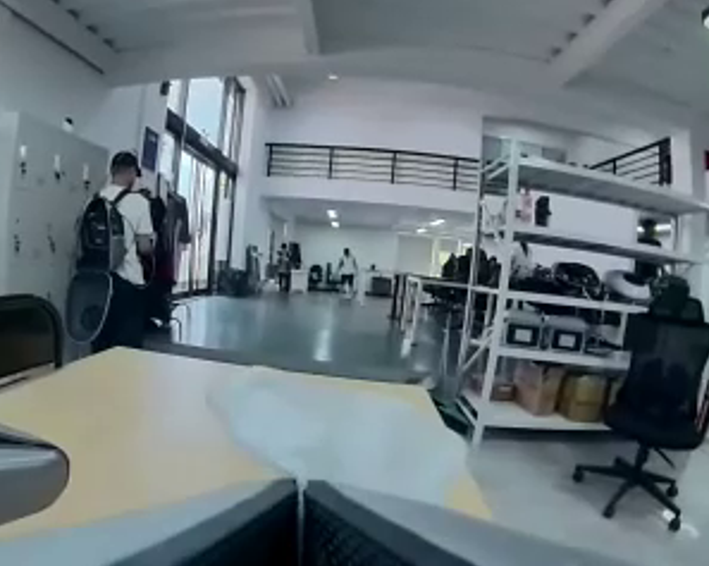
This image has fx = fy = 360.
**Question:** Estimate the true distance between the surface at (x=185, y=464) and the surface at (x=445, y=402).
**Answer:** Around 236 cm.

**Question:** Depth estimate for the surface at (x=543, y=440), please.
**Answer:** The surface at (x=543, y=440) sits about 227 cm away.

**Question:** Need the closer of the surface at (x=552, y=509) and the surface at (x=445, y=402) to the camera.
**Answer:** The closer one is the surface at (x=552, y=509).

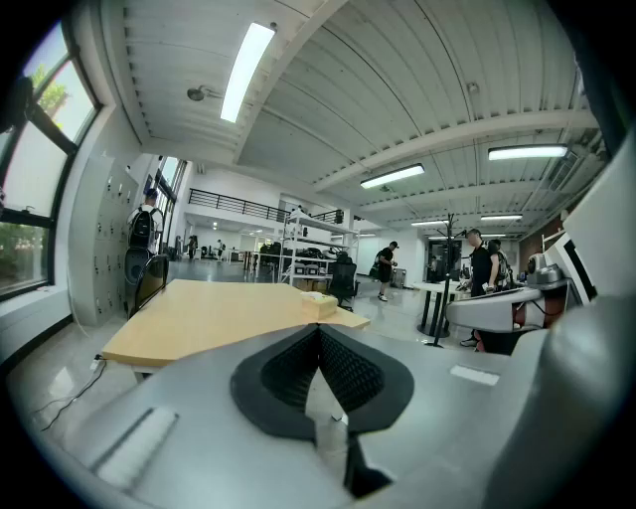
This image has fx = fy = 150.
**Question:** Estimate the true distance between the surface at (x=432, y=269) and the surface at (x=262, y=135).
**Answer:** Around 706 cm.

**Question:** Depth estimate for the surface at (x=401, y=225), please.
**Answer:** The surface at (x=401, y=225) sits about 521 cm away.

**Question:** Need the closer of the surface at (x=284, y=184) and the surface at (x=395, y=279) to the camera.
**Answer:** The closer one is the surface at (x=284, y=184).

